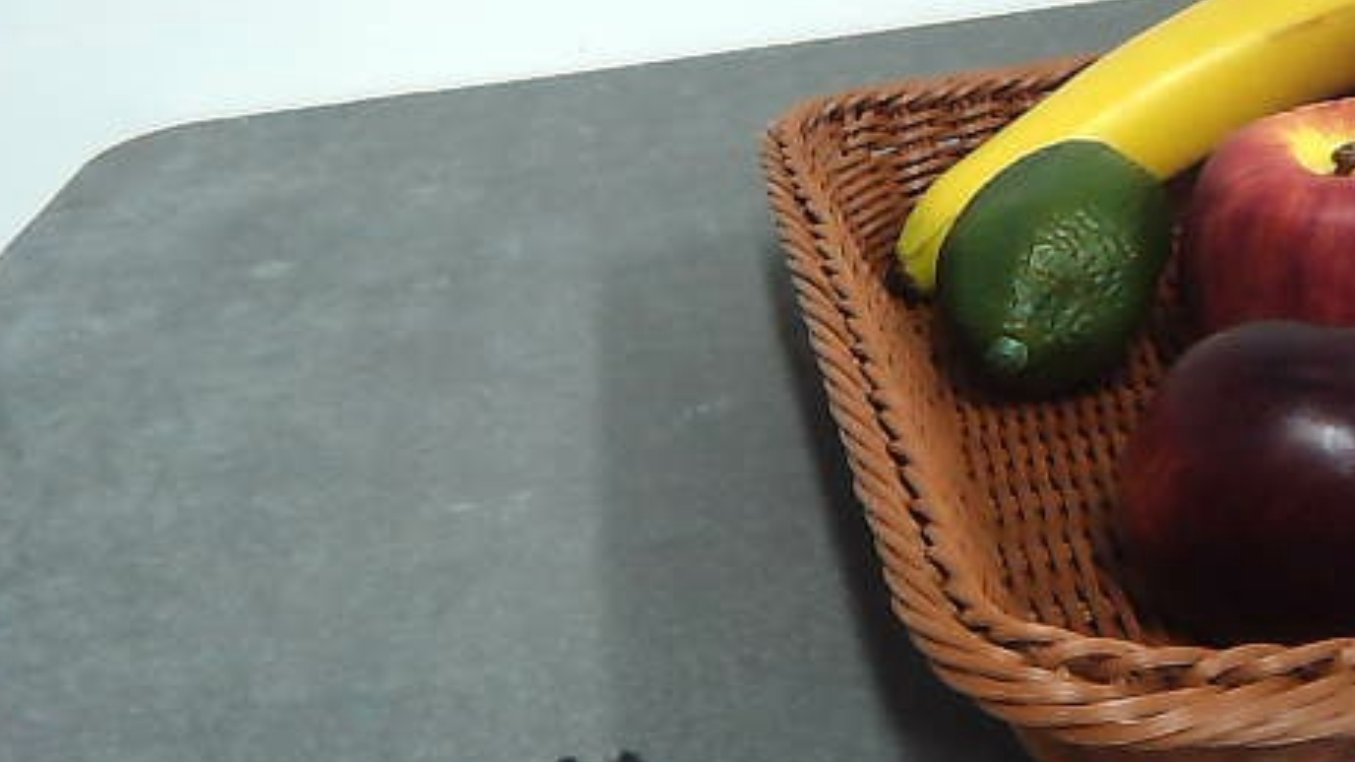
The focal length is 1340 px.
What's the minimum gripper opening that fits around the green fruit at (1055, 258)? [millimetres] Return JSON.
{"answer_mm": 52}
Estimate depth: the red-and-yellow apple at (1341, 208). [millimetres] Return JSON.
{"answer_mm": 301}
